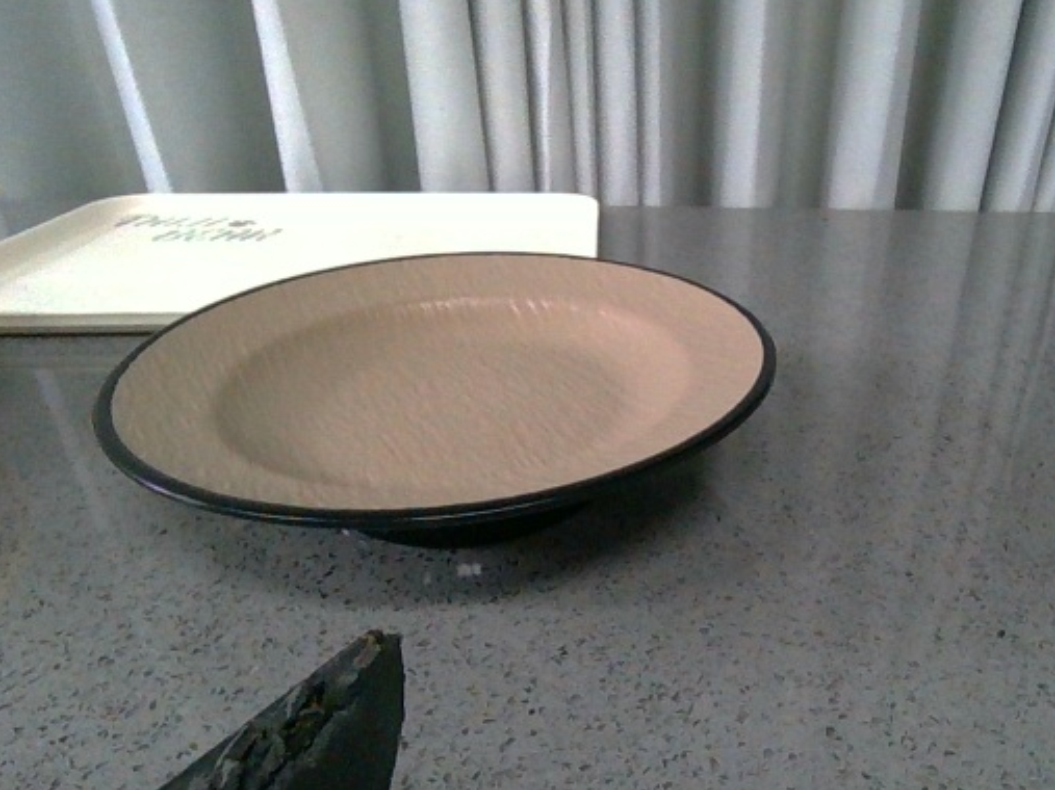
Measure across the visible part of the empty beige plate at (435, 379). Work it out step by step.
Physical size ≈ 20.2 cm
Edges: (94, 419), (771, 383)
Apparent size = √((771 - 94)² + (419 - 383)²) = 678 px
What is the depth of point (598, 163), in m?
0.679
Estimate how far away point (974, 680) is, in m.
0.220
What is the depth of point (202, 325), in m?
0.304
